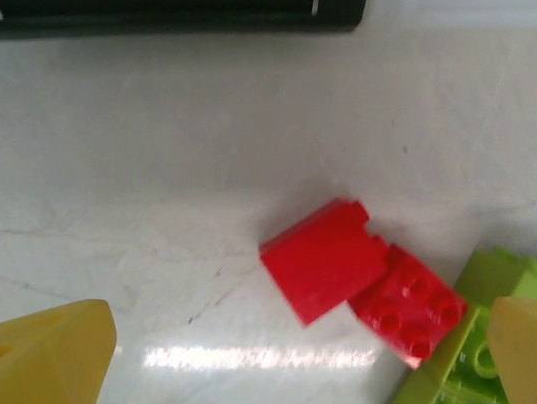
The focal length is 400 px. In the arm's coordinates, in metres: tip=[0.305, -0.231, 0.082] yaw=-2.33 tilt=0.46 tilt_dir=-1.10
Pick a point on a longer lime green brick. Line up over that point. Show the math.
Longer lime green brick: pixel (494, 274)
Going straight down, the gripper lands at: (276, 266)
Error right in the picture ≈ 0.083 m
Error up in the picture ≈ -0.006 m
Picture right, in the arm's axes = (cos(yaw), sin(yaw)) = (cos(-2.33), sin(-2.33)) = (-0.688, -0.725)
Picture up, in the arm's axes = (-sin(yaw), cos(yaw)) = (0.725, -0.688)
Move = error right × picture right + error up × picture up = 0.083 × (-0.688, -0.725) + (-0.006) × (0.725, -0.688) = (-0.061, -0.056) m
Target = tip + move = (0.305, -0.231) + (-0.061, -0.056) = (0.244, -0.287) m
Distance to move = √((-0.061)² + (-0.056)²) = 0.083 m
Lined up already (within 0.02 m)? 0.083 ≥ 0.02, so no
